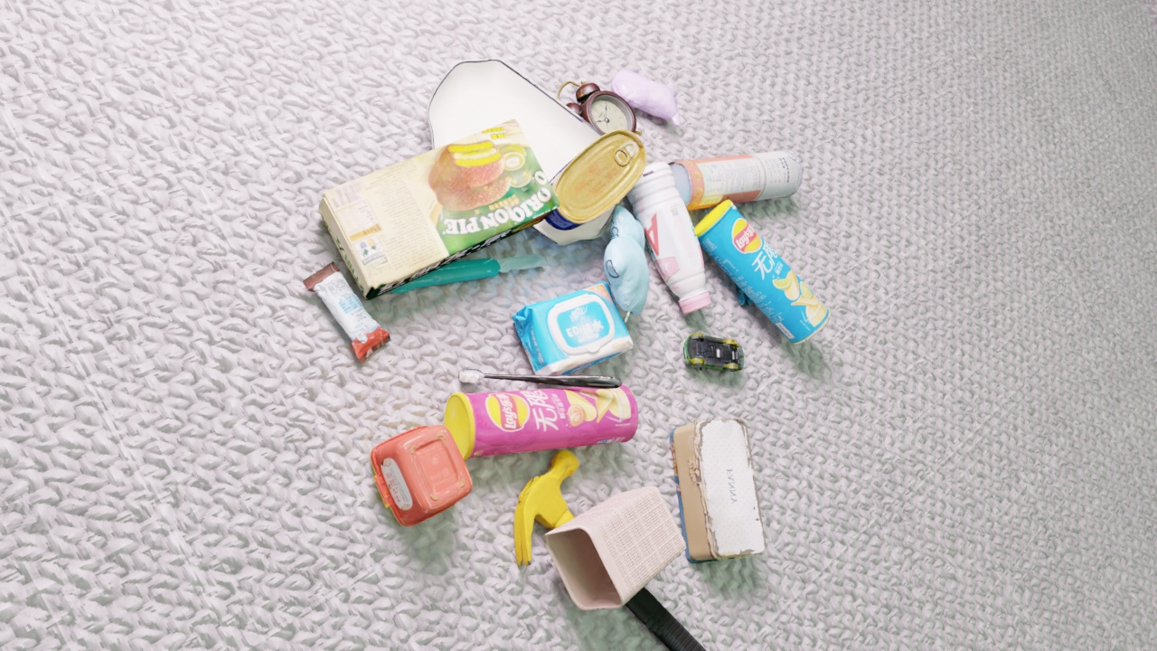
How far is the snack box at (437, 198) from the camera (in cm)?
90.6
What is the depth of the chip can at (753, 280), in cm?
112.5
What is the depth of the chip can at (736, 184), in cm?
116.6
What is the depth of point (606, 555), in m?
0.831
